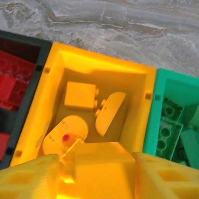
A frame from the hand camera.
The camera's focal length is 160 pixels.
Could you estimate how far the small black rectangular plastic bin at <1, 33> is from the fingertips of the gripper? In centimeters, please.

18.0 centimeters

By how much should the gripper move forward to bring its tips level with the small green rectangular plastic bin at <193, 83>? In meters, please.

0.097 meters

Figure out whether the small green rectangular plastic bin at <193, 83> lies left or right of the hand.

right

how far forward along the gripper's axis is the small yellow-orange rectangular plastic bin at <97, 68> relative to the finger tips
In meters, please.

0.123 meters

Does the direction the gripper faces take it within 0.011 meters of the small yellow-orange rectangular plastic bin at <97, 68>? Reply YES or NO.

NO

